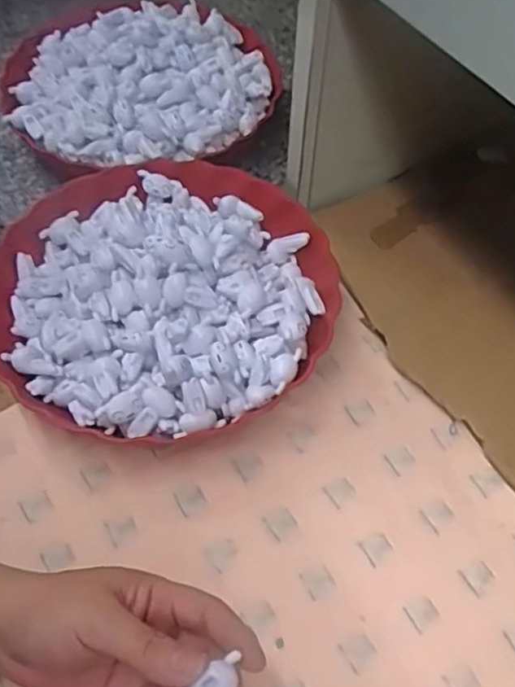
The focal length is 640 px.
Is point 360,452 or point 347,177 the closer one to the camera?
point 360,452

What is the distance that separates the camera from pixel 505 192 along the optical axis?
21.61 inches

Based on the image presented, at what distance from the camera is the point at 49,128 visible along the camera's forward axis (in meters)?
0.536

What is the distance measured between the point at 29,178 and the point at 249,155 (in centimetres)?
19.0

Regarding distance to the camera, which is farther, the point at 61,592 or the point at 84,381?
the point at 84,381

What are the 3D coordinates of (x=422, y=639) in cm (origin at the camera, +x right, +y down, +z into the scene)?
(9.7, 17.4, 36.2)

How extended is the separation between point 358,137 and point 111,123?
0.196 metres

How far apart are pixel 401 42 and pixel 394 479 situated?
291mm

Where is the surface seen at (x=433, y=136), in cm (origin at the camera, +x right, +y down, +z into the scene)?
(14.6, -17.1, 53.5)

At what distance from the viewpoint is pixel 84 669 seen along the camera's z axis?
31.2 cm

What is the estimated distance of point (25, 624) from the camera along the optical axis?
30.1cm

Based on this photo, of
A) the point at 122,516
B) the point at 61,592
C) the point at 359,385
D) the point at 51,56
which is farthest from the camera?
the point at 51,56

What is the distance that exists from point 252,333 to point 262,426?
6.6 centimetres

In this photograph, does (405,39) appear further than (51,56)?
No

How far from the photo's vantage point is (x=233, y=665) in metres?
0.297

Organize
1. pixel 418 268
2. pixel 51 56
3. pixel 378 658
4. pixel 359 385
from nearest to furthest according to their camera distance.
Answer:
1. pixel 378 658
2. pixel 359 385
3. pixel 418 268
4. pixel 51 56

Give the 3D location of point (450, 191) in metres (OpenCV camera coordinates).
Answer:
(0.166, -0.130, 0.551)

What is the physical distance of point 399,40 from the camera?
43.3 centimetres

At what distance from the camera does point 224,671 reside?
291 millimetres

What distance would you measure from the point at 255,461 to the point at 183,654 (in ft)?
0.502

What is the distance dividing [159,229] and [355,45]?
6.99 inches

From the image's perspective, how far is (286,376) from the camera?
0.422 meters

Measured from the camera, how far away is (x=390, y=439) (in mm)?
436
